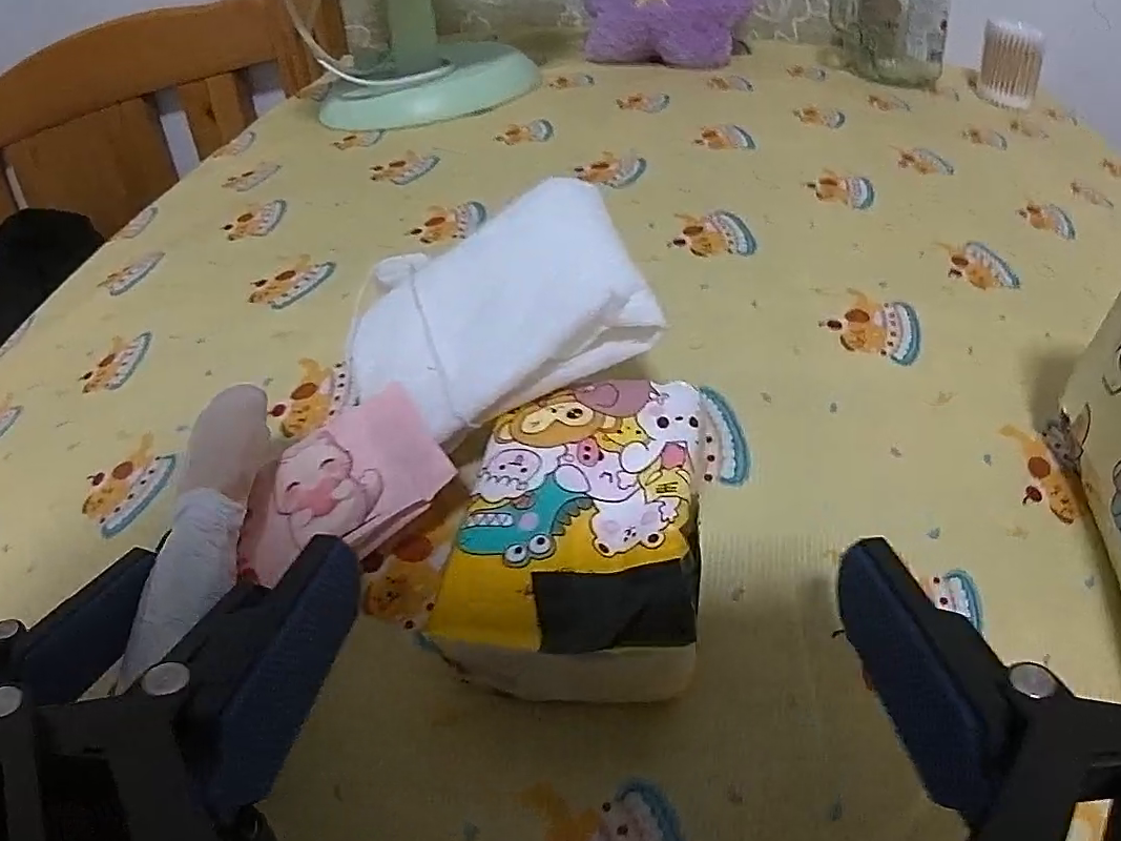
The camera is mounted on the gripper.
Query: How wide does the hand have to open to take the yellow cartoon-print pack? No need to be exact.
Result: 50 millimetres
